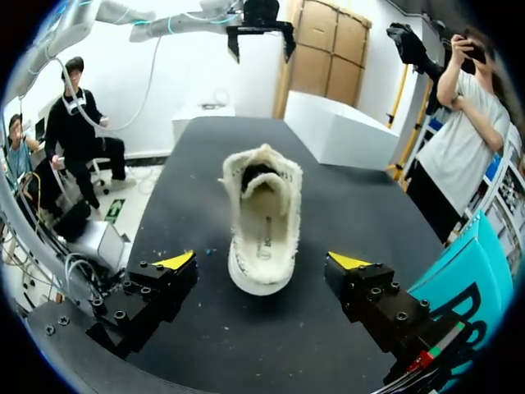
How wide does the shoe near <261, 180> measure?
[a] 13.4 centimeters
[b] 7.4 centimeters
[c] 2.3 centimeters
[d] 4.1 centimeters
[b] 7.4 centimeters
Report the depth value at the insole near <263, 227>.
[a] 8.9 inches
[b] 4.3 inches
[a] 8.9 inches
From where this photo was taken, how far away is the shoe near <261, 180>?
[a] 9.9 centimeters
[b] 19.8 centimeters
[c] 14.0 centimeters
[b] 19.8 centimeters
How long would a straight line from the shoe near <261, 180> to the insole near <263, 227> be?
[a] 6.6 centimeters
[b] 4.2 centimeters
[a] 6.6 centimeters
